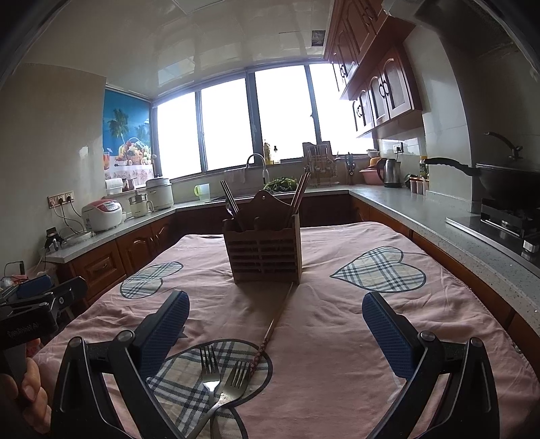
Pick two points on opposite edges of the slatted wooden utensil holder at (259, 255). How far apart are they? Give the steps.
Real span ≈ 14.4 cm
Edge pixels: (228, 253), (300, 248)
Span in pixels = √((300 - 228)² + (253 - 248)²) = 72 px
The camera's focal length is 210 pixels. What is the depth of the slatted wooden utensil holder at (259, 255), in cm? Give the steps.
Depth = focal length × real span / span in pixels = 210 × 14.4 / 72 = 42.0 cm
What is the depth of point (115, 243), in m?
0.962
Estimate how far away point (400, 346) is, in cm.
6.2
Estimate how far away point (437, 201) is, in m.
0.719
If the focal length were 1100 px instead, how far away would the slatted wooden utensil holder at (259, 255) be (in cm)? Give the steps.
Depth = focal length × real span / span in pixels = 1100 × 14.4 / 72 = 220.0 cm
